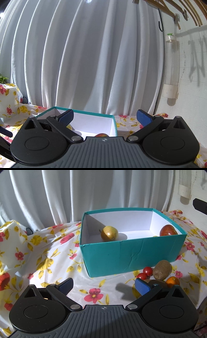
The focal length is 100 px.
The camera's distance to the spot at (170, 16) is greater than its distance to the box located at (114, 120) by 3.4 inches.
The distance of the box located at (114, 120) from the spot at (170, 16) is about 32.3 inches.
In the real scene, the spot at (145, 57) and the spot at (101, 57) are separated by 11.5 inches, point to point.
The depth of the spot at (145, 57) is 22.9 inches.
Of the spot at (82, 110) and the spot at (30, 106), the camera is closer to the spot at (30, 106).
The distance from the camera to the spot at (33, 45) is 18.7 inches.
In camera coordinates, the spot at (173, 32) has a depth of 18.5 inches.
